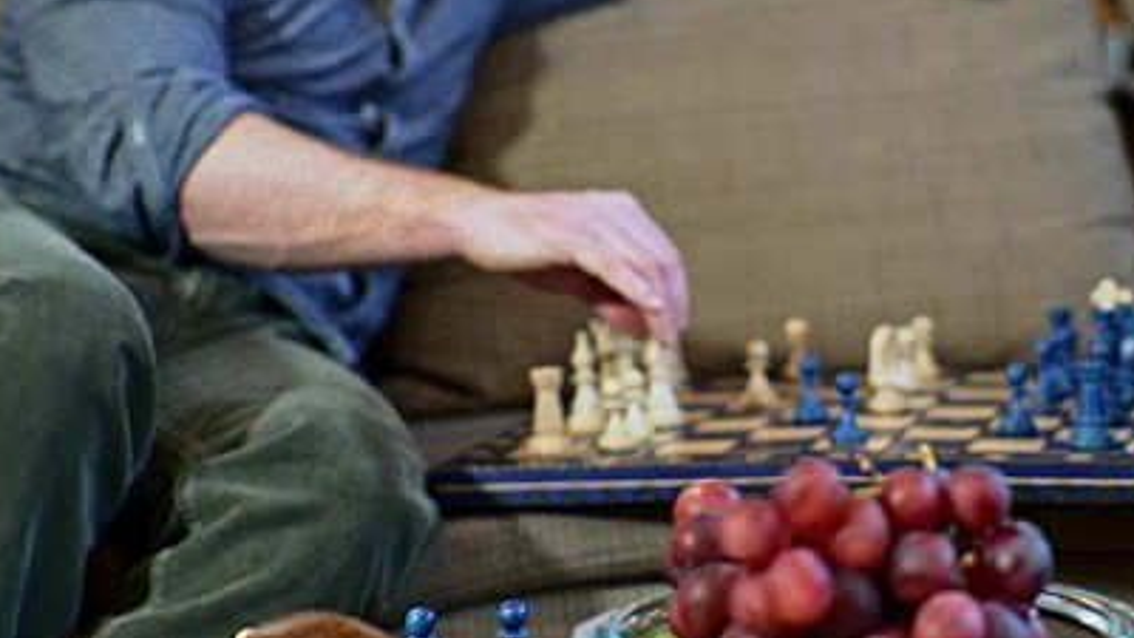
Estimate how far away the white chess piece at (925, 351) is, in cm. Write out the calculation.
Edges: (922, 314), (929, 387)
Physical span ≈ 7.0 cm
Span in pixels = sqrt((929 - 922)^2 + (387 - 314)^2) = 73 px
Focal length ≈ 2470 px
Distance = focal length * physical span / span in pixels = 2470 * 7.0 / 73 = 236.8 cm
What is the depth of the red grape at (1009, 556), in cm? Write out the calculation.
Edges: (965, 563), (1054, 563)
Physical span ≈ 3.7 cm
Span in pixels = 1054 - 965 = 89 px
Distance = focal length * physical span / span in pixels = 2470 * 3.7 / 89 = 102.7 cm
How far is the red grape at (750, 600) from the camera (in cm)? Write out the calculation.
Edges: (759, 574), (759, 633)
Physical span ≈ 2.3 cm
Span in pixels = 633 - 574 = 59 px
Distance = focal length * physical span / span in pixels = 2470 * 2.3 / 59 = 96.3 cm
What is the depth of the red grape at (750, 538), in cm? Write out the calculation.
Edges: (751, 498), (751, 570)
Physical span ≈ 2.9 cm
Span in pixels = 570 - 498 = 72 px
Distance = focal length * physical span / span in pixels = 2470 * 2.9 / 72 = 99.5 cm
